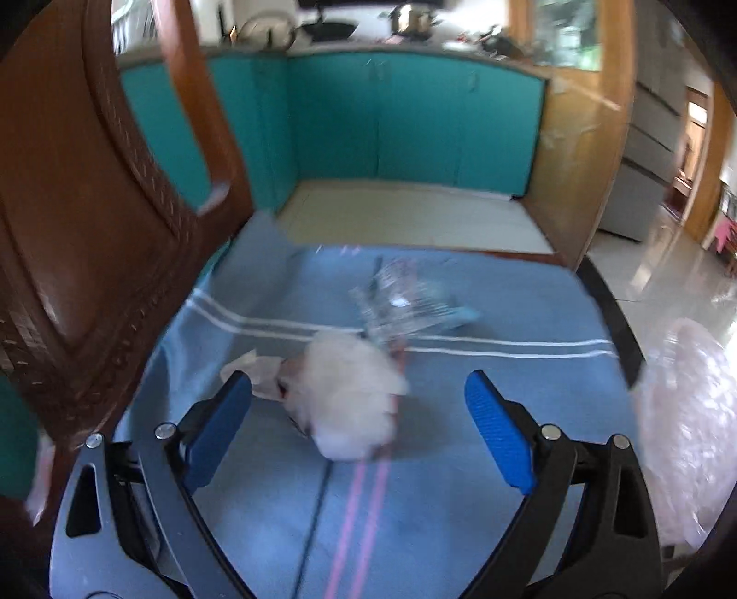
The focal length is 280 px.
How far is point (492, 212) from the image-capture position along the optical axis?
1258 millimetres

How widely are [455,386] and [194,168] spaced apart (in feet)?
2.399

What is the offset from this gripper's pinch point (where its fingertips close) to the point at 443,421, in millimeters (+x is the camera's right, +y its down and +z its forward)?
(60, 52, 46)

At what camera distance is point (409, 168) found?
4.387ft

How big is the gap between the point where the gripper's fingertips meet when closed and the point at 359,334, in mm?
105

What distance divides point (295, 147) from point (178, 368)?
4.548 feet

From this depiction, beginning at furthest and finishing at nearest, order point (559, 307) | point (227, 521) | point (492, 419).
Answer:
point (559, 307), point (227, 521), point (492, 419)

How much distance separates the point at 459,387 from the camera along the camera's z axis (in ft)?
0.635

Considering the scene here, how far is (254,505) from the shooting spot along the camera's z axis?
5.40 inches

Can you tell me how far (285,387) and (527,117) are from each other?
5.112 ft

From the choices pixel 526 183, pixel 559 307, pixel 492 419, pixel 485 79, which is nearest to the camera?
pixel 492 419

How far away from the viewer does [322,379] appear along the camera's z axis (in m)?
0.145

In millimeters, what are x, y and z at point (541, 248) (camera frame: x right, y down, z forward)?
(822, -215, 1057)

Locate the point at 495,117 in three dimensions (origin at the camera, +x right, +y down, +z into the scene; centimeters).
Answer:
(67.6, -87.3, 105.1)

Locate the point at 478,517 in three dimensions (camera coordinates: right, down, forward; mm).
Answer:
(76, 137, 124)

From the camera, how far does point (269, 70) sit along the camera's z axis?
843 millimetres

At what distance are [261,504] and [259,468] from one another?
0.087 feet

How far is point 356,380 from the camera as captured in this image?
144mm

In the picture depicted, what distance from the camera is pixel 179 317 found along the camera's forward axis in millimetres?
225

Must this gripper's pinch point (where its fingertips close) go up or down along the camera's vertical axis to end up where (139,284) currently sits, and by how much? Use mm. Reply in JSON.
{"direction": "up", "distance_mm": 43}

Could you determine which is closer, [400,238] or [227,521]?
[227,521]

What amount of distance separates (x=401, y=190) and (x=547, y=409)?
4.550ft

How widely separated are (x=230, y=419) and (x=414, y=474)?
12.6cm

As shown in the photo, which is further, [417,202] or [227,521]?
[417,202]

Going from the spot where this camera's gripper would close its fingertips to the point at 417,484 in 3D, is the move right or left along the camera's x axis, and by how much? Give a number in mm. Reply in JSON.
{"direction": "right", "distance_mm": 38}

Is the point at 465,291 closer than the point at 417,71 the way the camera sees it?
Yes

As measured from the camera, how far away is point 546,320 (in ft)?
0.738
